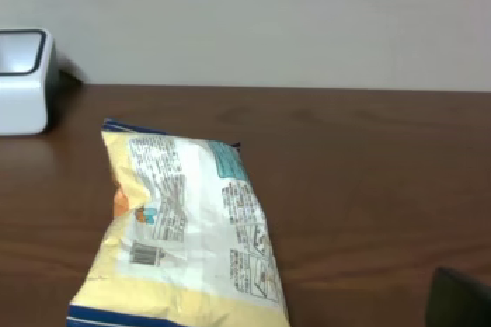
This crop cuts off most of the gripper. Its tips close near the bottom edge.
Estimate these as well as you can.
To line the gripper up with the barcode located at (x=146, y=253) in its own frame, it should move 2.3 cm to the left and 9.4 cm down.
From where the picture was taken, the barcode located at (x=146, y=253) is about 26.7 cm away.
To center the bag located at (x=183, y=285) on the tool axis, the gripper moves 0.1 cm to the left and 9.7 cm down.
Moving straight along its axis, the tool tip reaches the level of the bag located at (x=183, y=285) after 12.3 cm.
